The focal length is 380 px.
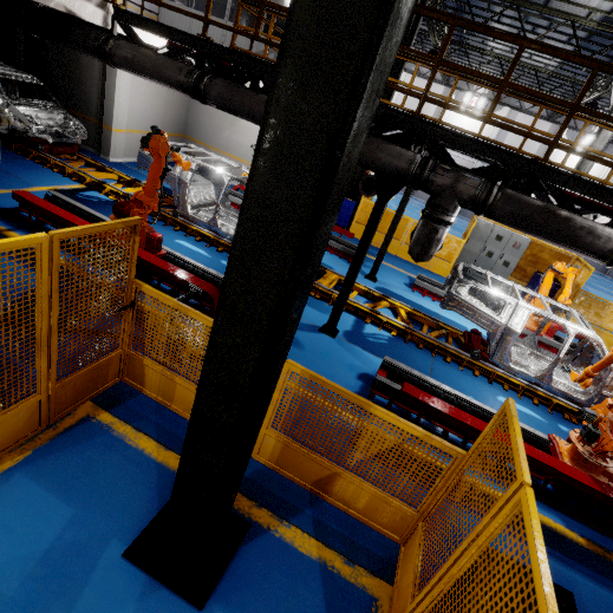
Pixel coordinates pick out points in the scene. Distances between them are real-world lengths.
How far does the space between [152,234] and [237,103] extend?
2888mm

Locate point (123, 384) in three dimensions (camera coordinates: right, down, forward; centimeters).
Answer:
(-235, 100, 500)

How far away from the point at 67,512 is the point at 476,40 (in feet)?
78.8

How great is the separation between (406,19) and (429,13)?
15.4 feet

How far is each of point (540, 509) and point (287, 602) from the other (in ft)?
13.1

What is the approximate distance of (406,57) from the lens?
8.85 m

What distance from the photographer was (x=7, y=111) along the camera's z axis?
10.4 metres

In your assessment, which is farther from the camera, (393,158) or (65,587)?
(393,158)

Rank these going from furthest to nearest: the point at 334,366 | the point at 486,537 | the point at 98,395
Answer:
the point at 334,366
the point at 98,395
the point at 486,537

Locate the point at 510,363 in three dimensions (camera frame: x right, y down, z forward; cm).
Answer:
(425, 117, 768)

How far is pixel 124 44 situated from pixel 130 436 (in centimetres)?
661

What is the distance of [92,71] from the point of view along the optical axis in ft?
39.6

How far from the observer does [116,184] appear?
1071cm

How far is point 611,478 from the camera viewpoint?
5.58 m

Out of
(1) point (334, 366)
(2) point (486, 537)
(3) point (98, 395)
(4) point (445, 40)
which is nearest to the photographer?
(2) point (486, 537)

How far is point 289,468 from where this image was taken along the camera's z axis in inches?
177

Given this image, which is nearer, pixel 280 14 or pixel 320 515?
pixel 320 515

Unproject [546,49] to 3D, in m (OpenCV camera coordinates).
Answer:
(3.24, -3.48, 4.90)

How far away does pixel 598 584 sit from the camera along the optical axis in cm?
455

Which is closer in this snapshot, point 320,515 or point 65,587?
point 65,587

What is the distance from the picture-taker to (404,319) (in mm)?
9025

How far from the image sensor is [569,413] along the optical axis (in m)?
7.75

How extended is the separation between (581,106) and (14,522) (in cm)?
792
